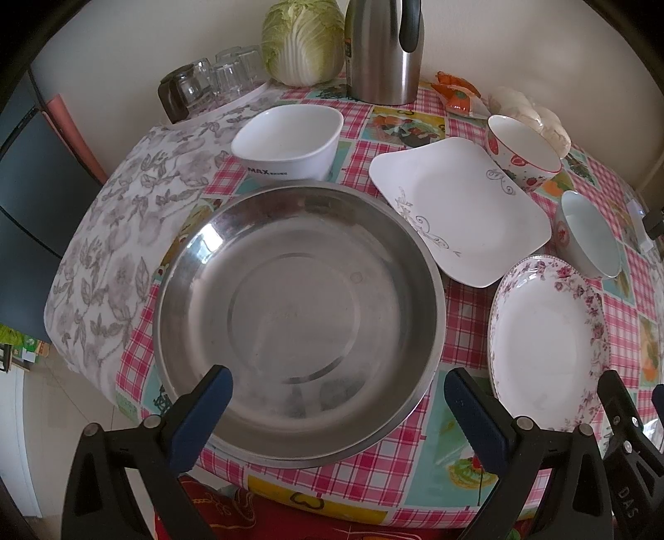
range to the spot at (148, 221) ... 10.4 in
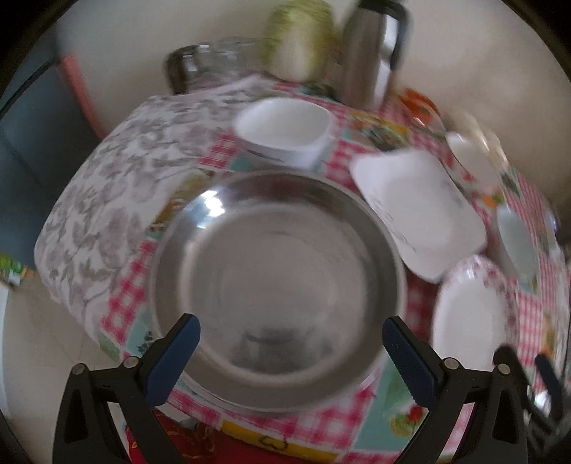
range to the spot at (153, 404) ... 2.1 in
